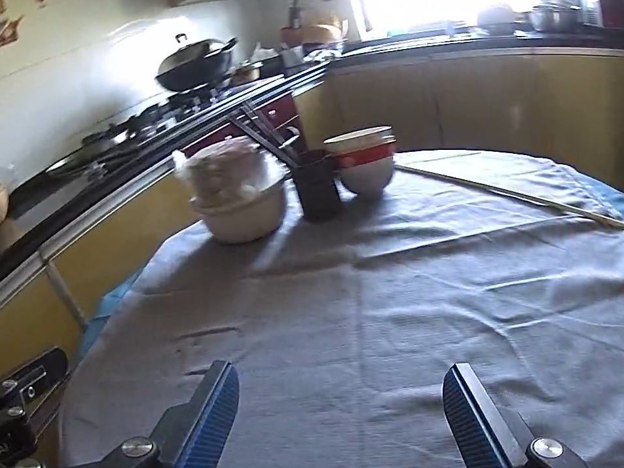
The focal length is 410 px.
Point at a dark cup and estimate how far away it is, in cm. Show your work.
Pixel: (313, 179)
Edge pixels: (296, 190), (334, 181)
Apparent span = √((334 - 296)² + (190 - 181)²) = 39 px
Physical span ≈ 6.6 cm
Distance from the camera = focal length × physical span / apparent span = 410 × 6.6 / 39 = 69.4 cm
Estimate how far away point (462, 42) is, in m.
1.379
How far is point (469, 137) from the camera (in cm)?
158.5
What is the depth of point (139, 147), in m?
0.850
